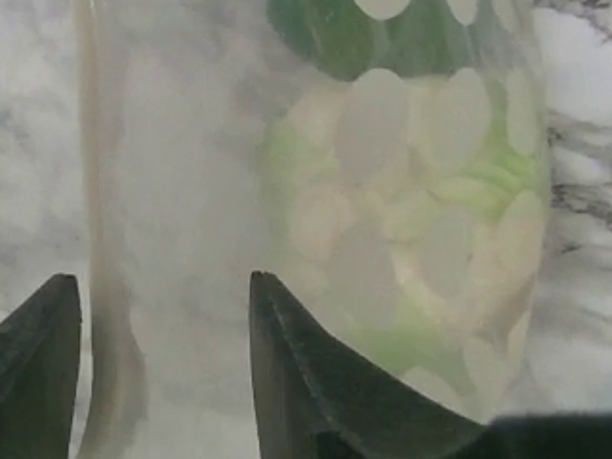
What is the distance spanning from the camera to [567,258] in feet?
1.092

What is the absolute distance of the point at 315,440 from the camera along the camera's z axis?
7.1cm

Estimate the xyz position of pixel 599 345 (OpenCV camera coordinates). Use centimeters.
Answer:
(11.9, 4.7, 32.9)

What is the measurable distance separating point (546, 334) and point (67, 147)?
0.887 ft

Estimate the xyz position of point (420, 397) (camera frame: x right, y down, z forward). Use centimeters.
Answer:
(1.3, 1.9, 8.9)

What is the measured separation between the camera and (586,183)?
331mm

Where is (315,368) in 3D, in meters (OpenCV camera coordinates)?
(0.001, 0.017, 0.096)

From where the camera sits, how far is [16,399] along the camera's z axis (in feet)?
0.290

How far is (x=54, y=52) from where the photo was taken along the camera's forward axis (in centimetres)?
42.6

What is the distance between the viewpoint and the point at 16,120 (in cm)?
43.5

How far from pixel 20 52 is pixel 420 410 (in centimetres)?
41.9

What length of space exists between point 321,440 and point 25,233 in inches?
15.68

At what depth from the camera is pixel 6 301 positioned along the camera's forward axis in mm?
436

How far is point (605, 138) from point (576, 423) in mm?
315

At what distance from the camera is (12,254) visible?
1.426ft

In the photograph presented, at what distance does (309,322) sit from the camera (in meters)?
0.115
